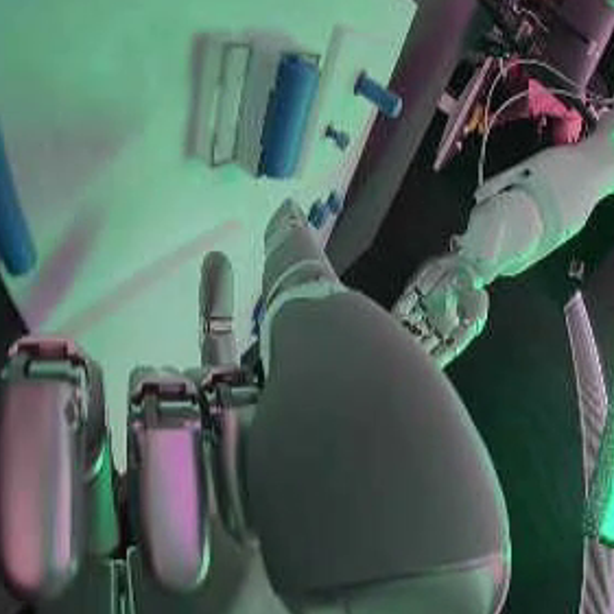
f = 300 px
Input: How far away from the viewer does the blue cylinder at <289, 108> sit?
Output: It's 5.7 in away.
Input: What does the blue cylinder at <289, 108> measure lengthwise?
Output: 2.3 in, roughly.
